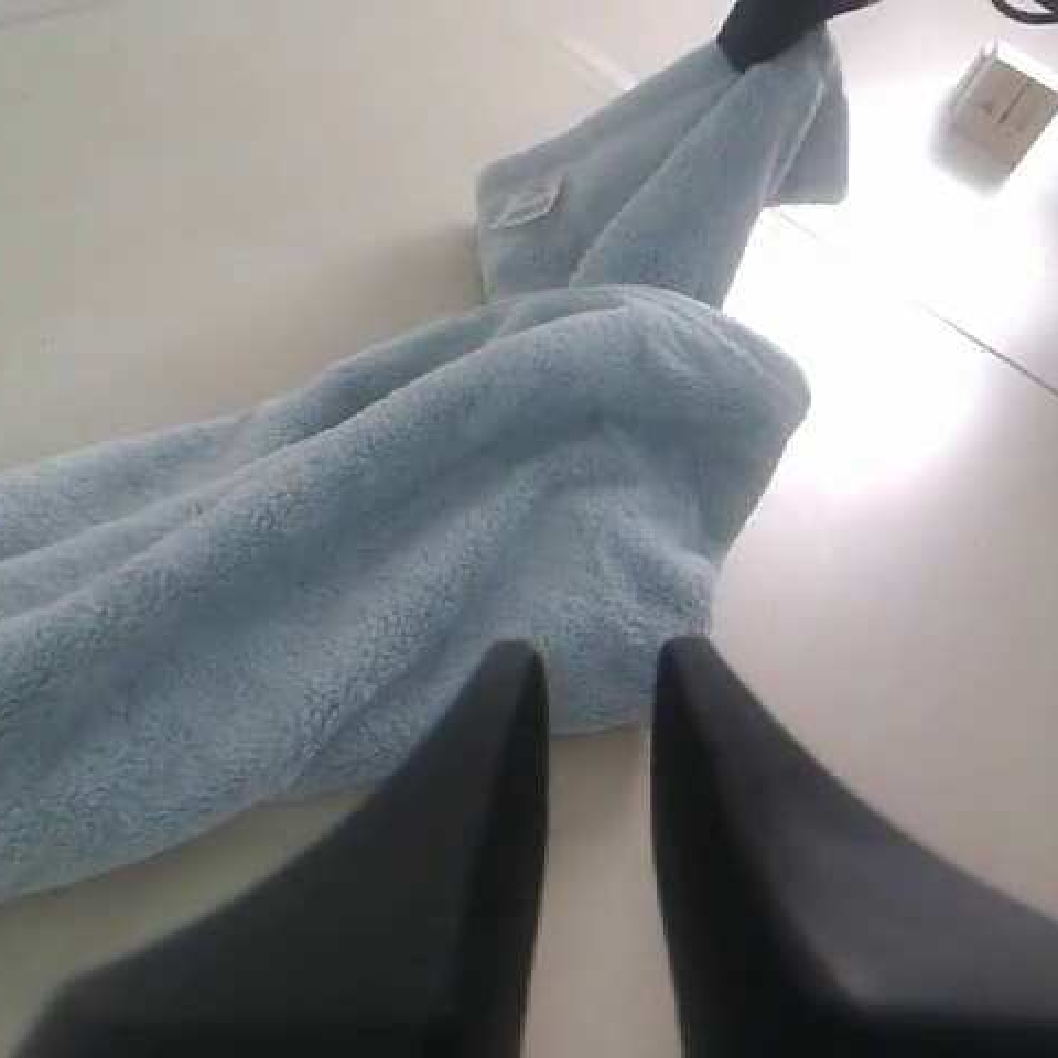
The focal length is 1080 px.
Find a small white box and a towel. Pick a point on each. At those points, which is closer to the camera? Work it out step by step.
Small white box: pixel (1006, 93), depth ≈ 104.1 cm
Towel: pixel (342, 554), depth ≈ 31.0 cm
Compare the depths: 31.0 < 104.1
Closer to the camera: towel
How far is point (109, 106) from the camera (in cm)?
52.3
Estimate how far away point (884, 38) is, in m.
1.178
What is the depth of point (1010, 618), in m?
0.527
